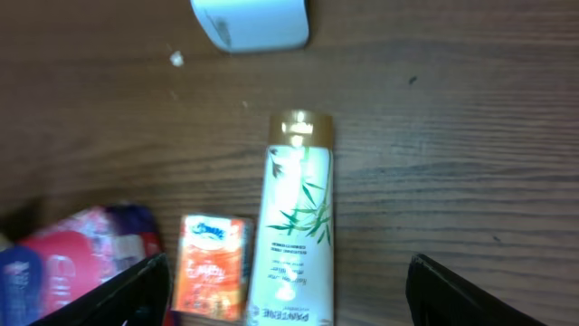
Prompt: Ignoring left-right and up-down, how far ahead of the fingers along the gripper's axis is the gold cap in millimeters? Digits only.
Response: 129

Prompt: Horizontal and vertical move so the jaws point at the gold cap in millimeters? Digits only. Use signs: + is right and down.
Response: (9, -6)

